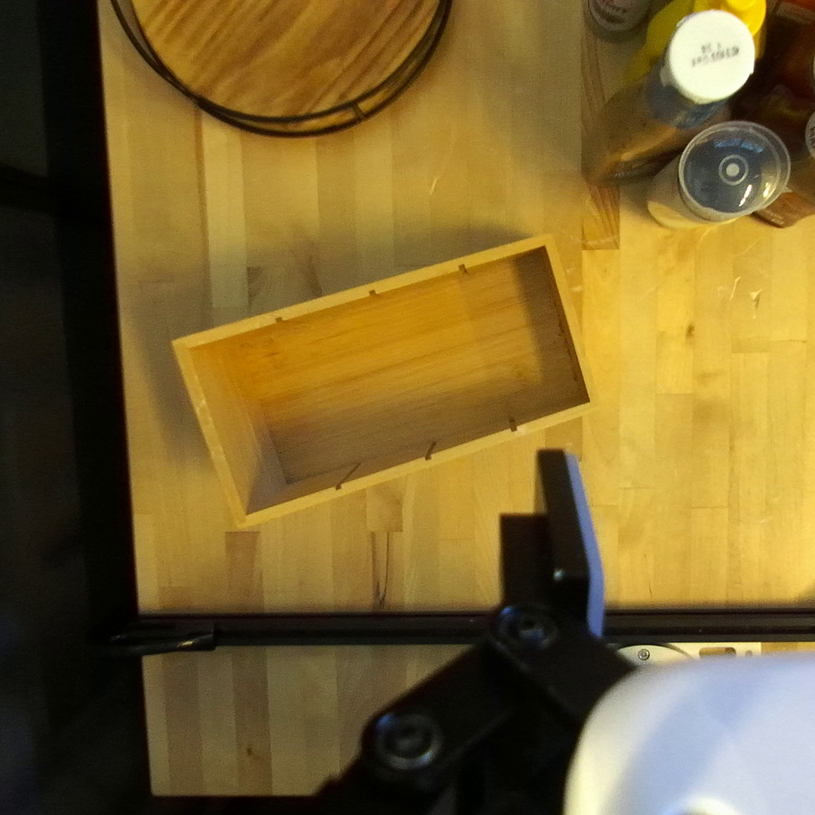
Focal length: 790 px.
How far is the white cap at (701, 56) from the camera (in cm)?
36.9
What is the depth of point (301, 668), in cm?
64.4
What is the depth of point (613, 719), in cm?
7.6
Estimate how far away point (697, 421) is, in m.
0.607
